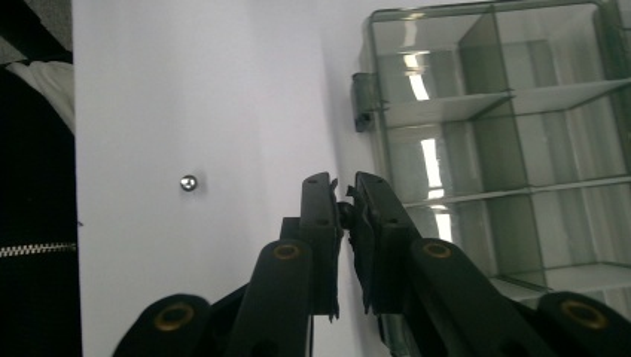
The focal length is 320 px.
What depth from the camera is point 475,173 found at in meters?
0.19

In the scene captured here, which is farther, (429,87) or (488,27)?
(429,87)

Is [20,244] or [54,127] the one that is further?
[54,127]

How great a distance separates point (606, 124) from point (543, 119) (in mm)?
37

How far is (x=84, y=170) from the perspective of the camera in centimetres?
19.0

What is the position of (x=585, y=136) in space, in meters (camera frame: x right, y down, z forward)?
(0.168, -0.026, 0.199)

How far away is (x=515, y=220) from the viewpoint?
0.17 metres

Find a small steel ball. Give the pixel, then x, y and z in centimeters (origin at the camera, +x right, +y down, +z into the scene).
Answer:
(188, 182), at (-7.1, 0.2, 18.0)

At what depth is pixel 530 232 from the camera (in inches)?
6.09

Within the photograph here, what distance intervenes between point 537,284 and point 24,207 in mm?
303

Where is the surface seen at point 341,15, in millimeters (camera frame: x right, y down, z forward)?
(17, -104, 205)

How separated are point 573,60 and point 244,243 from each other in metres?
0.23

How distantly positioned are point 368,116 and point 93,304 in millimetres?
185

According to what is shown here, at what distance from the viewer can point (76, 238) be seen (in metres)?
0.22

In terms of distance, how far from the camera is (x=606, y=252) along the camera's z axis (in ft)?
0.63

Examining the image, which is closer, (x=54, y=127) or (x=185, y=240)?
(x=185, y=240)

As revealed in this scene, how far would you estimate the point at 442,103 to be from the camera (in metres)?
0.16

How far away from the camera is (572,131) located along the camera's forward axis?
0.655 ft
